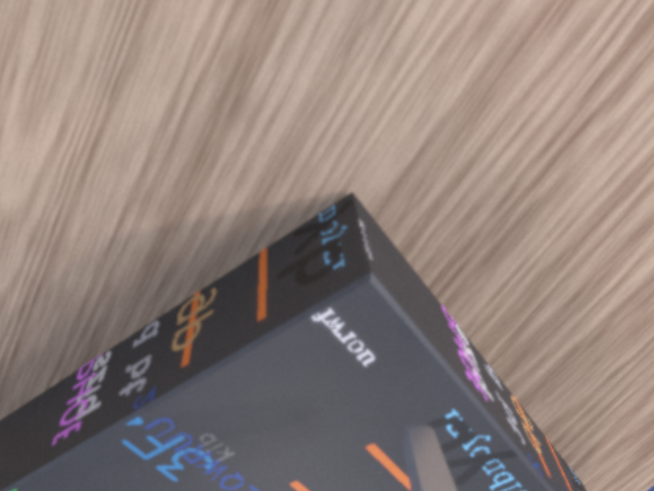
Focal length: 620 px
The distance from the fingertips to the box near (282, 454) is 1.3 inches.
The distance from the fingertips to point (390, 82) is 3.0 inches.
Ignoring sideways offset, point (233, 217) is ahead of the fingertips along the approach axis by 1.5 inches.
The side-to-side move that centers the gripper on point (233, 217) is 0.7 inches right.
